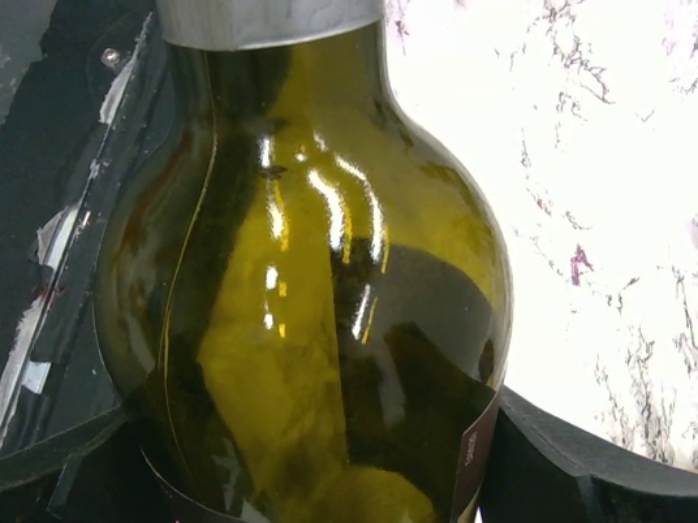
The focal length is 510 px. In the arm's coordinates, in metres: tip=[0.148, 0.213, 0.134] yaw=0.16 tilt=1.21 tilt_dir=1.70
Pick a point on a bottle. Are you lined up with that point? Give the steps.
Bottle: pixel (304, 279)
Going straight down, the gripper lands at: (333, 382)
Error right in the image ≈ -0.007 m
Error up in the image ≈ -0.002 m
Image right, in the arm's axes = (cos(yaw), sin(yaw)) = (cos(0.16), sin(0.16)) = (0.987, 0.159)
Image up, in the arm's axes = (-sin(yaw), cos(yaw)) = (-0.159, 0.987)
Move = error right × image right + error up × image up = -0.007 × (0.987, 0.159) + (-0.002) × (-0.159, 0.987) = (-0.007, -0.003) m
Goal = tip + move = (0.148, 0.213) + (-0.007, -0.003) = (0.141, 0.210) m
Distance to move = √((-0.007)² + (-0.003)²) = 0.008 m
Lined up (within 0.02 m)? 0.008 < 0.02, so yes
